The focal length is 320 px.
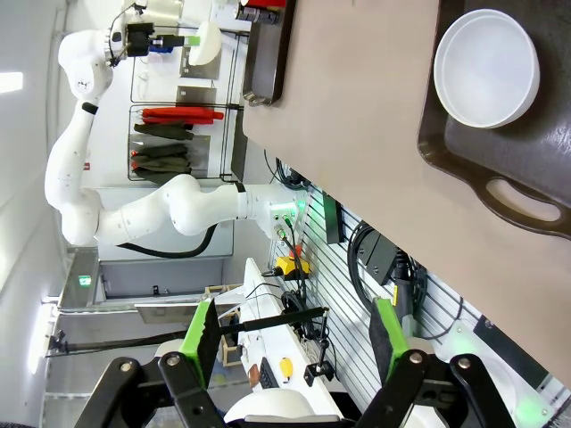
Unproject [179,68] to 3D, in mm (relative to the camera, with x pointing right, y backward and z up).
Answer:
(-1314, -3410, 1826)

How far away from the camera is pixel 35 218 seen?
3.11 m

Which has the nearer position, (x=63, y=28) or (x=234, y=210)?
(x=234, y=210)

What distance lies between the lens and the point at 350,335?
0.80 metres

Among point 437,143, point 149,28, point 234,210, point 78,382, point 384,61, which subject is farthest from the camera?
point 78,382

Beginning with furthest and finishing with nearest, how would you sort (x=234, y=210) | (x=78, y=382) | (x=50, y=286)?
1. (x=50, y=286)
2. (x=78, y=382)
3. (x=234, y=210)

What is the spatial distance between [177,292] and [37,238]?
2.27 m

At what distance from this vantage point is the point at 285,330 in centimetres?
101.3

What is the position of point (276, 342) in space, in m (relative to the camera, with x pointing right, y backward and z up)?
(-0.049, -1.089, -0.429)

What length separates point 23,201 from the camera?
110.09 inches

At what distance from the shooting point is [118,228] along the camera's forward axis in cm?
84.7

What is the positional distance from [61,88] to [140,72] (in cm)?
114.4

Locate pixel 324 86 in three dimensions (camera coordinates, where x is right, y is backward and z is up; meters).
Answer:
(0.065, -0.579, 0.258)

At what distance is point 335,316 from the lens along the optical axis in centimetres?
85.9

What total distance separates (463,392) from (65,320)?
4.33 meters

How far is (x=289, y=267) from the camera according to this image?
954 millimetres

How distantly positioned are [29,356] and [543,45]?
168.87 inches

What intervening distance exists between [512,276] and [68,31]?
457.2cm

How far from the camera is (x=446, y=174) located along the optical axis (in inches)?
13.41

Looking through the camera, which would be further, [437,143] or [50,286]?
[50,286]

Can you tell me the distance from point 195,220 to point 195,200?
0.06 m

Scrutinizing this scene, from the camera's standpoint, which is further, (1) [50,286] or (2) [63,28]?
(1) [50,286]

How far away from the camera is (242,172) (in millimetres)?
4248
